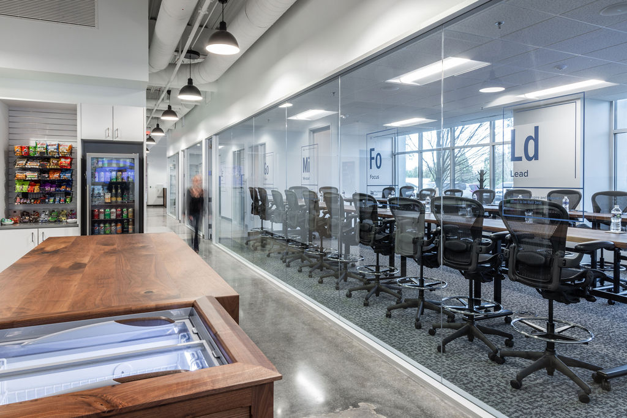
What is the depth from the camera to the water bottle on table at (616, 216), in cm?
224.8
